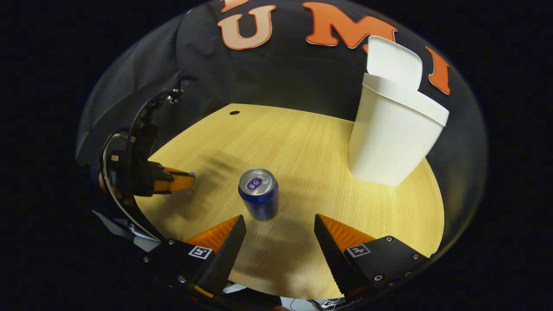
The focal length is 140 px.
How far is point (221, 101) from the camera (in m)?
0.600
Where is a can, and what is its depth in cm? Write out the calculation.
Position in the image: (258, 184)
Endpoints: (239, 194), (277, 194)
Size in pixels = 277 - 239 = 38 px
Actual size ≈ 5.0 cm
Distance = focal length * actual size / size in pixels = 140 * 5.0 / 38 = 18.4 cm
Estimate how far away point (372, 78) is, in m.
0.173
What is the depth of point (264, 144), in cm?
41.0
